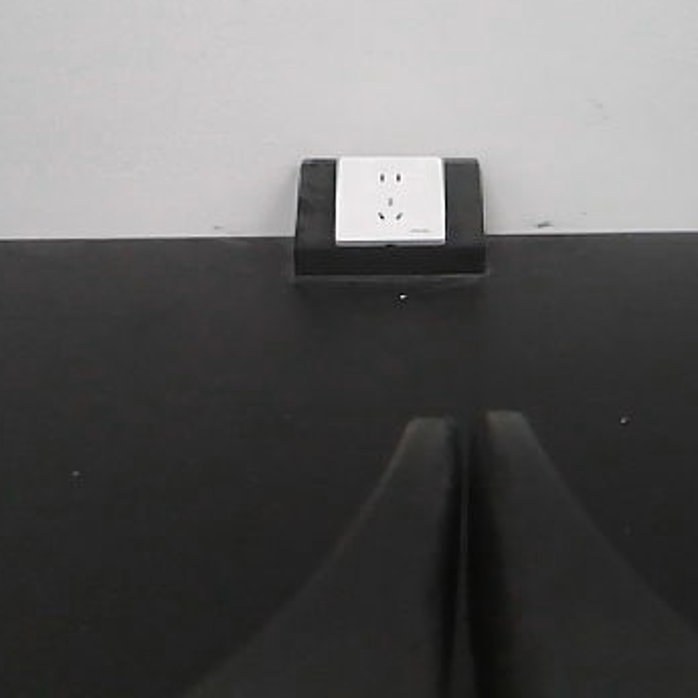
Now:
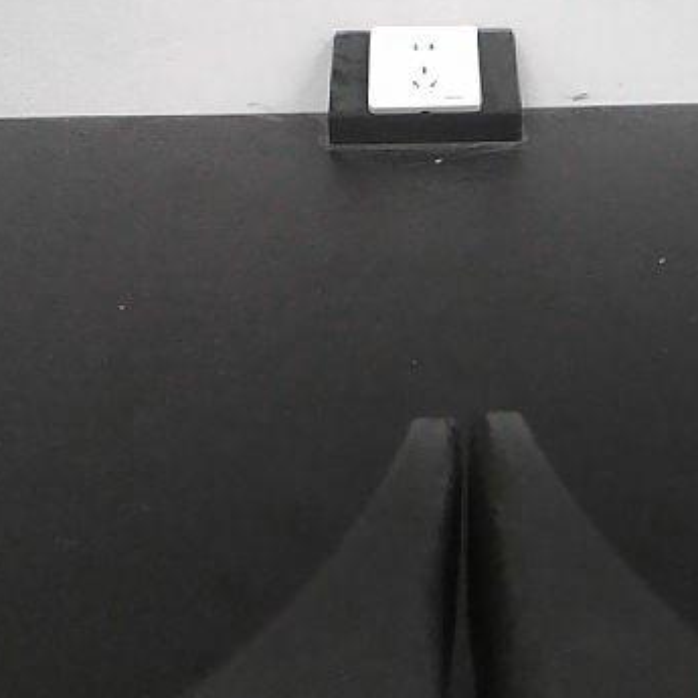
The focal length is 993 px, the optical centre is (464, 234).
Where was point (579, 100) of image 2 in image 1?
[542, 227]
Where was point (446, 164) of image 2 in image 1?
[410, 300]
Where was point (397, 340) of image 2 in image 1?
[355, 514]
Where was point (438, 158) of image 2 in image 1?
[402, 293]
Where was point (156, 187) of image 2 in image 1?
[116, 324]
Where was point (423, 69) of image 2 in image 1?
[389, 201]
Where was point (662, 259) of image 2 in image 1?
[623, 417]
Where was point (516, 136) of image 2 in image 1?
[481, 269]
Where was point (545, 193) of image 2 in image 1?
[507, 335]
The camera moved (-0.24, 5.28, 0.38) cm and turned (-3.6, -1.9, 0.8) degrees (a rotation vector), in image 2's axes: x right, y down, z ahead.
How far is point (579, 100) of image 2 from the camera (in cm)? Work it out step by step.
Match in image 1: (542, 227)
Lens distortion: small
Without the rotation = (542, 227) rotated by (3.6, 1.9, -0.8) degrees = (575, 163)
Disparity in y = 163 − 100 = 63 px
Pixels from centre = 163 − 234 = -71 px
Depth = (focal length × move down − pixels from centre × move ahead) ÷ disparity = (993 × 5.28 − (-71) × 0.38) ÷ 63 = (5243.04 − (-26.98)) ÷ 63 = 5270.02 ÷ 63 = 83.7 cm
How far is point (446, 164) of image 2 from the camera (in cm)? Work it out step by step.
Match in image 1: (410, 300)
Lens distortion: small
Without the rotation = (410, 300) rotated by (3.6, 1.9, -0.8) degrees = (444, 238)
Disparity in y = 238 − 164 = 74 px
Pixels from centre = 238 − 234 = 4 px
Depth = (focal length × move down − pixels from centre × move ahead) ÷ disparity = (993 × 5.28 − 4 × 0.38) ÷ 74 = (5243.04 − 1.52) ÷ 74 = 5241.52 ÷ 74 = 70.8 cm
